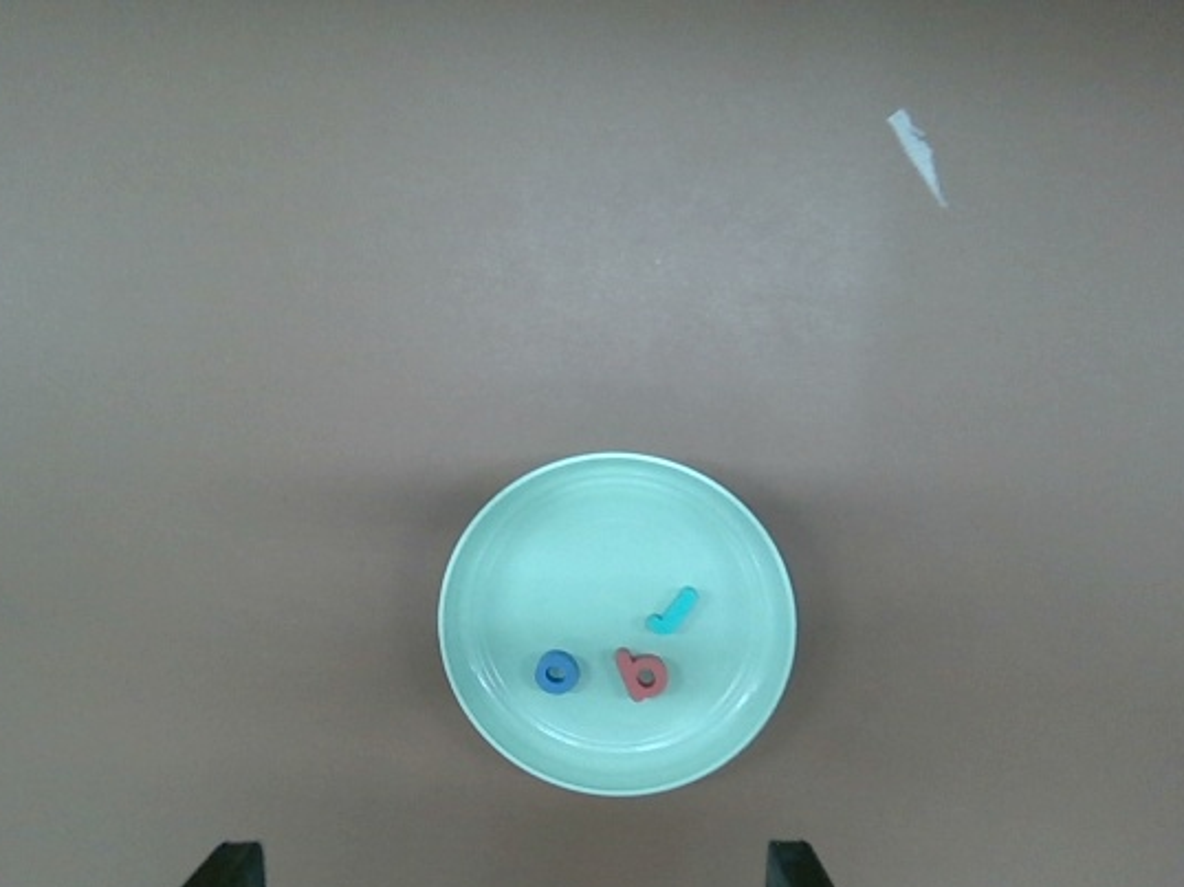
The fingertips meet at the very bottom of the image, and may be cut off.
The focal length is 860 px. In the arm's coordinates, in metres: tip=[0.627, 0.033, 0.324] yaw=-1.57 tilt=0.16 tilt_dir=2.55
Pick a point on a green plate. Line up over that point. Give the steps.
Green plate: pixel (582, 549)
Where the gripper would land: (606, 520)
Gap right in the picture ≈ -0.013 m
Gap up in the picture ≈ -0.016 m
Picture right, in the arm's axes = (cos(yaw), sin(yaw)) = (cos(-1.57), sin(-1.57)) = (0.001, -1.000)
Picture up, in the arm's axes = (-sin(yaw), cos(yaw)) = (1.000, 0.001)
Move = gap right × picture right + gap up × picture up = -0.013 × (0.001, -1.000) + (-0.016) × (1.000, 0.001) = (-0.016, 0.013) m
Goal = tip + move = (0.627, 0.033) + (-0.016, 0.013) = (0.611, 0.046) m
Distance to move = √((-0.016)² + 0.013²) = 0.021 m
Lined up before the move (within 0.02 m)? 0.021 ≥ 0.02, so no
